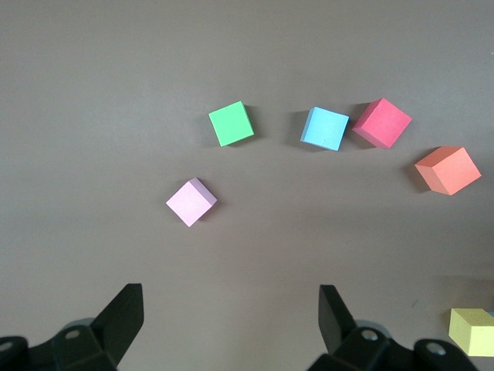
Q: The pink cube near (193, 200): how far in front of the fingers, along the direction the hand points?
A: 37.7 cm
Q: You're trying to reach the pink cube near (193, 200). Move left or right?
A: left
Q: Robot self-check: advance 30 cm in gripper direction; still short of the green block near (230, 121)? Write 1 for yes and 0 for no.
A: 1
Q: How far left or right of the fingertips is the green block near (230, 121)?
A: 2.3 cm left
